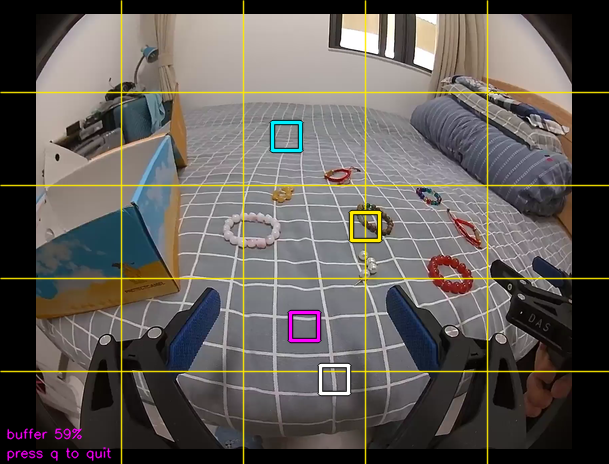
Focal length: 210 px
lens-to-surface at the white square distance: 140 mm.
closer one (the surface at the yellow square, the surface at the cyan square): The surface at the yellow square.
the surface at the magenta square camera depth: 174 mm.
